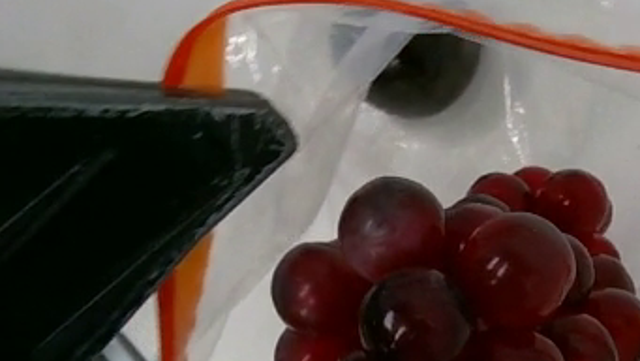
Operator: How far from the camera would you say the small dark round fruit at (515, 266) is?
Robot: roughly 128 mm
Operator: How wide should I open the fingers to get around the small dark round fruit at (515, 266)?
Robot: roughly 21 mm
